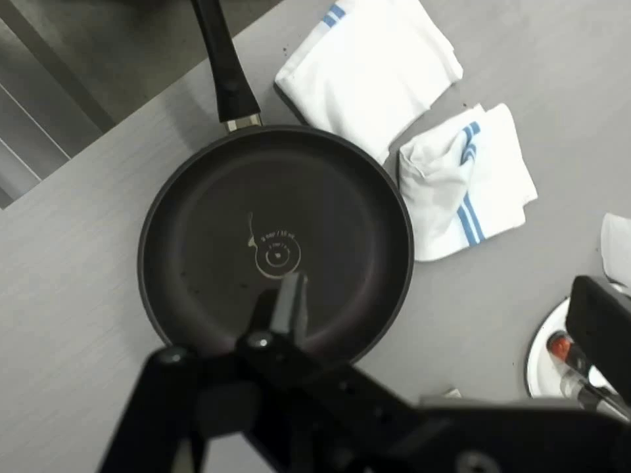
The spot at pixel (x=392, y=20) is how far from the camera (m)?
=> The distance between the lens and the spot at pixel (x=392, y=20) is 0.544 m.
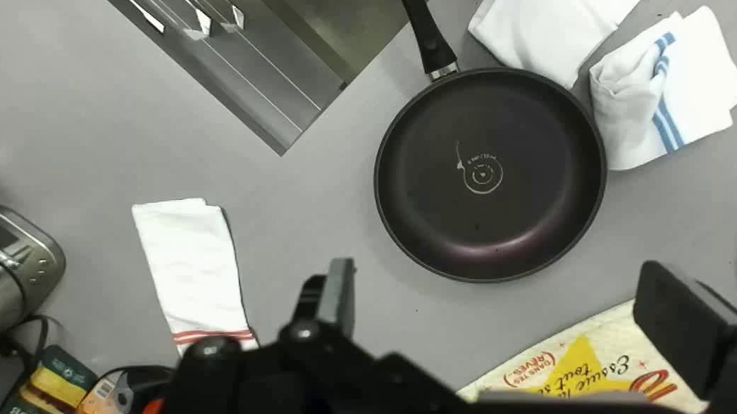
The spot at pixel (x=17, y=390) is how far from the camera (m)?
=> The distance between the lens and the spot at pixel (x=17, y=390) is 0.976 m.
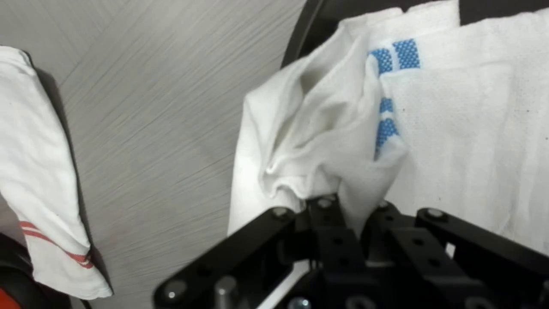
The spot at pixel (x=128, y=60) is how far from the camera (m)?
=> The distance between the lens and the spot at pixel (x=128, y=60) is 0.262 m.
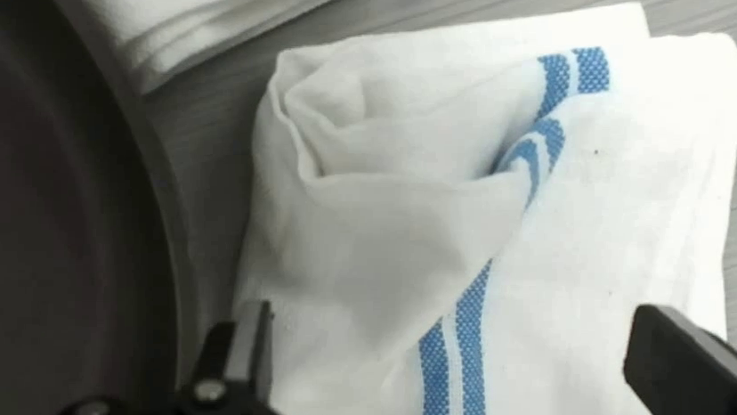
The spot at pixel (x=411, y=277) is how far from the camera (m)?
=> The distance between the lens and the spot at pixel (x=411, y=277) is 0.204 m.
